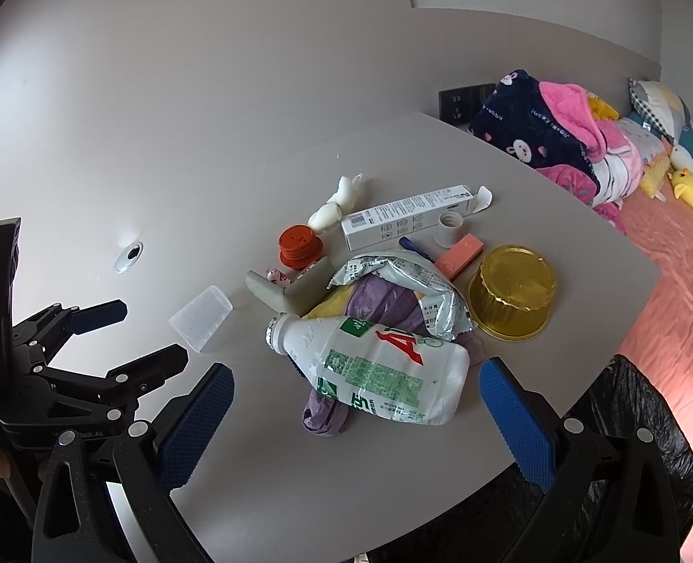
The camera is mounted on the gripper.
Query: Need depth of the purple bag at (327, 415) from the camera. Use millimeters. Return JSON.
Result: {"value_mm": 188}
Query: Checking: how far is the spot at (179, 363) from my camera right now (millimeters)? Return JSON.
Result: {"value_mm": 148}
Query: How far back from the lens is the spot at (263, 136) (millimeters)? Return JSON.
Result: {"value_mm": 423}
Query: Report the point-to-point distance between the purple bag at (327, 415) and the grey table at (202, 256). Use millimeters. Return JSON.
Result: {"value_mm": 262}
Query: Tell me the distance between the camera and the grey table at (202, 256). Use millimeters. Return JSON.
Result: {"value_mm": 347}
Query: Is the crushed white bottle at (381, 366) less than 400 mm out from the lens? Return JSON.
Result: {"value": true}
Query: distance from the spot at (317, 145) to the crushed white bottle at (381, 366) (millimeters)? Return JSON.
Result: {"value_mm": 416}
